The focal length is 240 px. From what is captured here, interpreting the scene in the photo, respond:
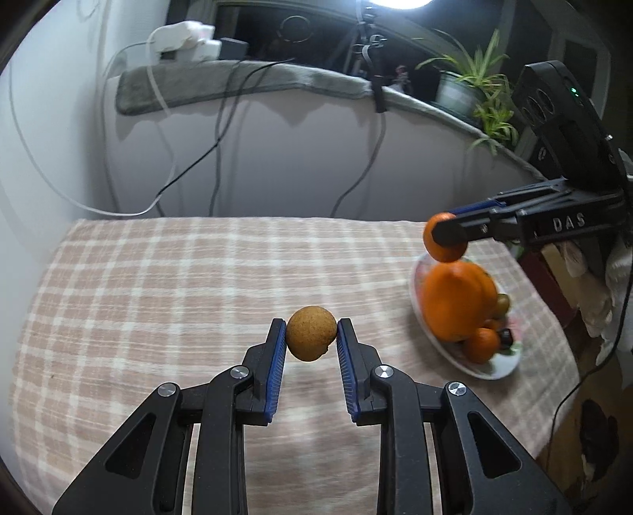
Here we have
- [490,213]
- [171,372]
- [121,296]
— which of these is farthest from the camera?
[121,296]

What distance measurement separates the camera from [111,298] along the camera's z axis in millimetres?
177

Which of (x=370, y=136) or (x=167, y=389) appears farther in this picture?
(x=370, y=136)

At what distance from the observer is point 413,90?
86.7 centimetres

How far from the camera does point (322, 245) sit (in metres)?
0.294

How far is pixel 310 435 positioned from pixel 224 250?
20.0 cm

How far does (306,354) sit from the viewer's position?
109mm

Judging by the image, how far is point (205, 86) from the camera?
272mm

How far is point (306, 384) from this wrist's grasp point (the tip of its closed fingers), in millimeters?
75

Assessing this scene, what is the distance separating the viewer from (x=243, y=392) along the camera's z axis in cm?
7.1

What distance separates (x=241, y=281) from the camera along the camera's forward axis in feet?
0.757

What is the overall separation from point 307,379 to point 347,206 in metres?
0.412

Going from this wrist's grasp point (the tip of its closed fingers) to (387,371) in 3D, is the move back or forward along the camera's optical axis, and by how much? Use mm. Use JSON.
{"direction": "back", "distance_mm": 53}

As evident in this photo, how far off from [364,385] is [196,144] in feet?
1.399

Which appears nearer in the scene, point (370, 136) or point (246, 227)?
point (246, 227)

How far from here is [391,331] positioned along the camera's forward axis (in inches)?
8.89

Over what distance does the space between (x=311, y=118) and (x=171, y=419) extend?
0.428 m

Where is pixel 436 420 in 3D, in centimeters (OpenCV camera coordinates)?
(4.3, 5.4, 6.2)

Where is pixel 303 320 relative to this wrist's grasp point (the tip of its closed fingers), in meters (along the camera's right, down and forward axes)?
(-0.004, -0.008, -0.020)

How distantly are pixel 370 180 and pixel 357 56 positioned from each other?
0.872 ft

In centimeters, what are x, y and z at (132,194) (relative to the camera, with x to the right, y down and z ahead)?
(-35.5, -13.5, 37.2)

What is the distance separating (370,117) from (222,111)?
0.257 meters

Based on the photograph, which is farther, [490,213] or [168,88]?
[168,88]

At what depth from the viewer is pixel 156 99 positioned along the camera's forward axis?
25.7 centimetres

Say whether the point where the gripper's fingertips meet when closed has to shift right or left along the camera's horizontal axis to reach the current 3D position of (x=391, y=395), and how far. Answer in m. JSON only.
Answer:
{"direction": "right", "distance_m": 0.025}

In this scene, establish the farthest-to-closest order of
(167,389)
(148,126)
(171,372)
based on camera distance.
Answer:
(148,126) > (171,372) > (167,389)

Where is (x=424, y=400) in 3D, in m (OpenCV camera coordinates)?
(0.038, 0.046, 0.065)
